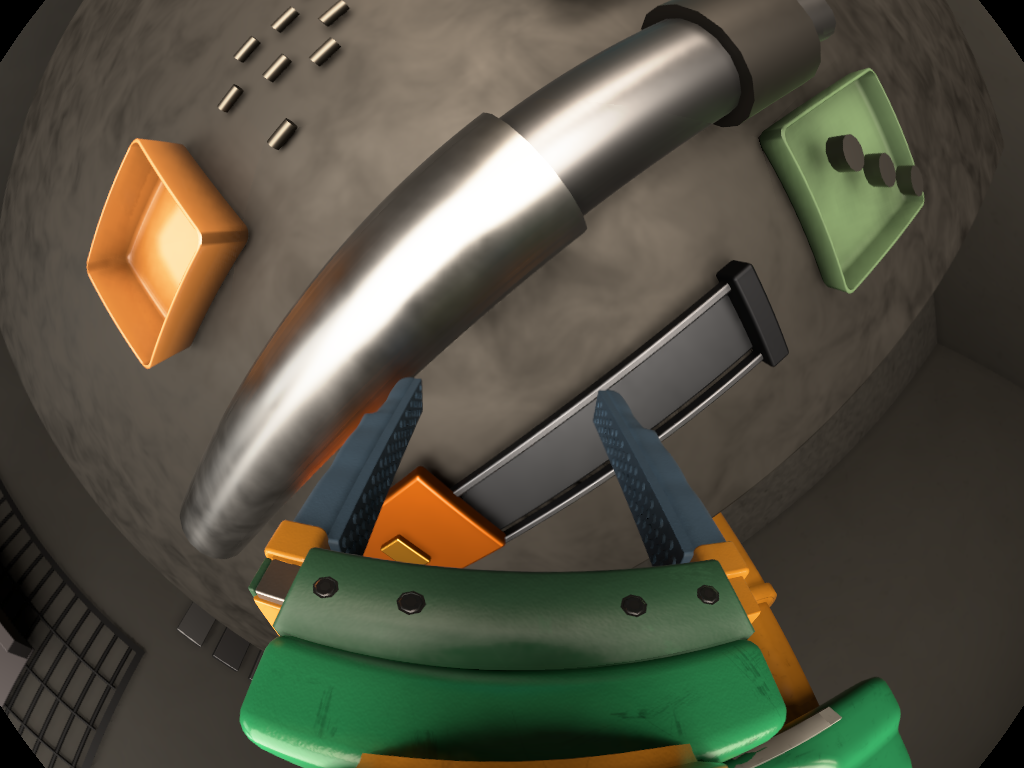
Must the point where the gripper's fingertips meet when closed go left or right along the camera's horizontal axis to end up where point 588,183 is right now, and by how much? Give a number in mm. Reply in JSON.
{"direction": "right", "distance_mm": 34}

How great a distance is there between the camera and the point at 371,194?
19.6 centimetres

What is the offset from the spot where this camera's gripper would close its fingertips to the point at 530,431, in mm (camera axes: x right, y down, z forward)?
(14, 25, 83)

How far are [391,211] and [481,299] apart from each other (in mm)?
57

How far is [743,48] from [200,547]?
0.513 meters

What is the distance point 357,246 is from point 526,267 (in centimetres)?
7.7

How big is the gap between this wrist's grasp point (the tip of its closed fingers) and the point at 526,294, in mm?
86

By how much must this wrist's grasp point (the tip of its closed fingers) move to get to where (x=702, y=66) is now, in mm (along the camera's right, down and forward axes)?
(90, -156, -61)

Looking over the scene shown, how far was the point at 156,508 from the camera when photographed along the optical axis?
313mm

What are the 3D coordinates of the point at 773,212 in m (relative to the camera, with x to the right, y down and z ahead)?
(0.192, -0.126, 0.199)

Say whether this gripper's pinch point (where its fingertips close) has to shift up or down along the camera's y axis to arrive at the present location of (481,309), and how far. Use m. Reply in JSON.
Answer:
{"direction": "up", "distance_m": 0.043}

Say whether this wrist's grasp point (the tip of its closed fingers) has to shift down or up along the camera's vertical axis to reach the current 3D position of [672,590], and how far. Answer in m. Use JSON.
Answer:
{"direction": "down", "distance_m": 0.029}

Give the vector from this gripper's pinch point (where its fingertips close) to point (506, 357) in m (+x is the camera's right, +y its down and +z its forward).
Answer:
(-0.003, -0.025, 0.073)

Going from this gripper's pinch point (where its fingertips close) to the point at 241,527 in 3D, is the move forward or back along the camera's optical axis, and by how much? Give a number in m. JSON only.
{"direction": "forward", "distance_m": 0.046}

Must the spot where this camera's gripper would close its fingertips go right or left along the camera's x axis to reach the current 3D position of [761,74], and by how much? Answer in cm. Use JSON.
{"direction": "right", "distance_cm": 12.4}

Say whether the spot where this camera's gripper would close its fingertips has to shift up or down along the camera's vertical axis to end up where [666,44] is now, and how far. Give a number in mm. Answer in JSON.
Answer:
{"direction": "up", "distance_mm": 166}

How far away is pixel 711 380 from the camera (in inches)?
9.51

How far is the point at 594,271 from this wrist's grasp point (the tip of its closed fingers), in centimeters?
10.8

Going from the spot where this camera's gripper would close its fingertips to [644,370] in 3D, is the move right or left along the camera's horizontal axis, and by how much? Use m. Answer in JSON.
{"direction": "right", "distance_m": 0.092}

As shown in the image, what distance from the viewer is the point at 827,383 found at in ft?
0.833
